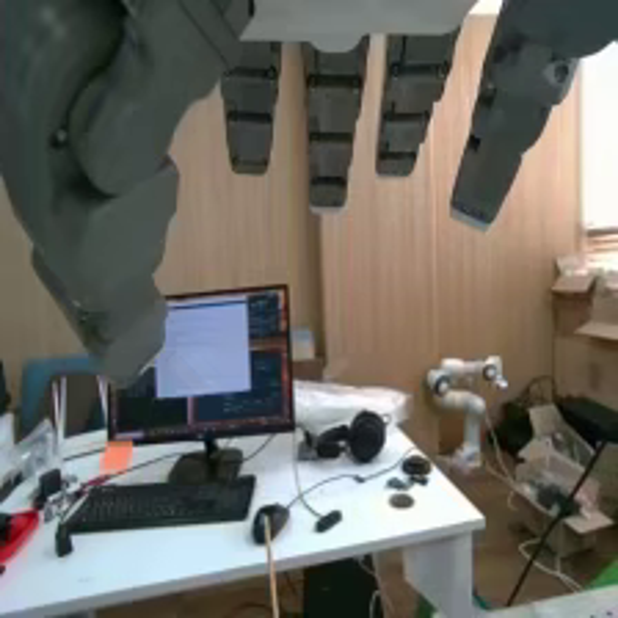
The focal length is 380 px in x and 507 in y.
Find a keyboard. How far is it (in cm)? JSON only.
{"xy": [106, 506], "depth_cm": 94.1}
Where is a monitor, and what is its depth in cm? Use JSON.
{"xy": [224, 362], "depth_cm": 109.5}
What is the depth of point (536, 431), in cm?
237.8
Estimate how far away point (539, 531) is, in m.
1.99
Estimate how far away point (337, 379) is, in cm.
254.3
